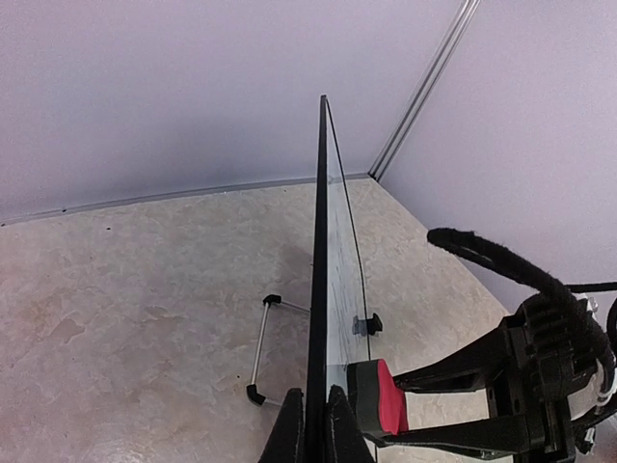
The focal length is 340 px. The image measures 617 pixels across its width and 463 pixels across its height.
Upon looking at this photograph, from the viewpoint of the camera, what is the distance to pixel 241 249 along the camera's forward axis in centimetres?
51.0

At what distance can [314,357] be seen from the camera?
106mm

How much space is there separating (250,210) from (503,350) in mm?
489

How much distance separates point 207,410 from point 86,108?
40.5 cm

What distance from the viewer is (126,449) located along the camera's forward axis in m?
0.24

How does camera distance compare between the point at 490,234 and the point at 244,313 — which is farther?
the point at 490,234

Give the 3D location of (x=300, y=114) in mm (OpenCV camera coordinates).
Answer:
(-18, -228, 635)

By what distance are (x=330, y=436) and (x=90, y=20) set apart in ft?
1.51

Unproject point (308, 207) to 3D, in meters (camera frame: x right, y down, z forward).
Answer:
(-0.003, -0.048, 0.670)

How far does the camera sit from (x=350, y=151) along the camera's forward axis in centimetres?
82.6

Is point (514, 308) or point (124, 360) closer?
point (124, 360)

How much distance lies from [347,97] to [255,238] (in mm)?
366

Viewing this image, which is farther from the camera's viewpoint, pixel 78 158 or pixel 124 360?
pixel 78 158

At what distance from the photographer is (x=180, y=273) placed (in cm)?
42.9

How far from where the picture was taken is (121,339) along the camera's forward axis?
32.6 centimetres

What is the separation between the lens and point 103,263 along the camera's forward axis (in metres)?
0.39

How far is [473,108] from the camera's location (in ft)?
2.41
